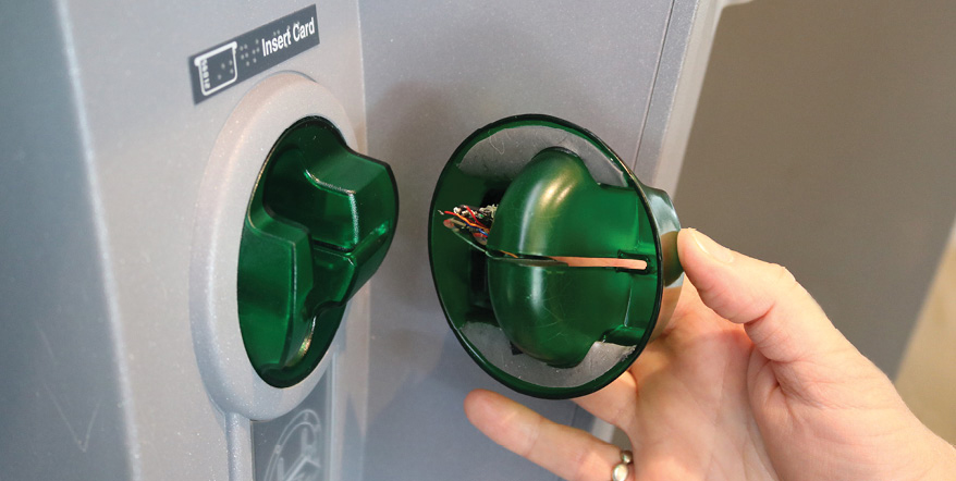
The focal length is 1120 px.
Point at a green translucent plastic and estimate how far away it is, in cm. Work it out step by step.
Location: (540, 281)
Endpoints: (462, 144), (632, 361)
Apparent span = √((632 - 462)² + (361 - 144)²) = 276 px
Real span ≈ 9.2 cm
Depth = focal length · real span / apparent span = 1120 · 9.2 / 276 = 37.3 cm
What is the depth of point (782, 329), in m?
0.40
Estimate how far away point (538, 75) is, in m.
0.39
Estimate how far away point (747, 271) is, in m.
0.39
